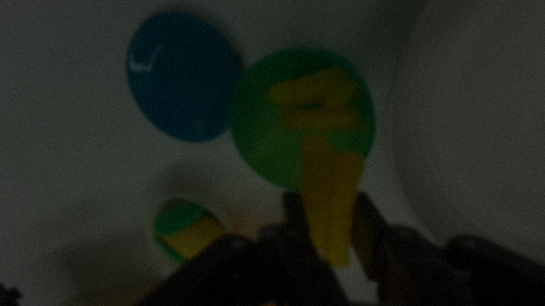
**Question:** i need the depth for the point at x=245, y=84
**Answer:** 20.4 cm

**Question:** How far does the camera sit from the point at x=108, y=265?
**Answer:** 40.9 cm

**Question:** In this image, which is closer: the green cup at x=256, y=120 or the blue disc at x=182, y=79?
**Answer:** the green cup

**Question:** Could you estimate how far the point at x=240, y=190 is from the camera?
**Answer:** 31.9 cm

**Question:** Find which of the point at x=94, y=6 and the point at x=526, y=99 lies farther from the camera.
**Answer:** the point at x=94, y=6

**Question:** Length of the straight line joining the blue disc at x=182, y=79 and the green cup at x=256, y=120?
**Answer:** 9.0 cm

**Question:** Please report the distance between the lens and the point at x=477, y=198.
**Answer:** 26.0 cm

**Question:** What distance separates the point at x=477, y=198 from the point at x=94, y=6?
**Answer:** 30.4 cm

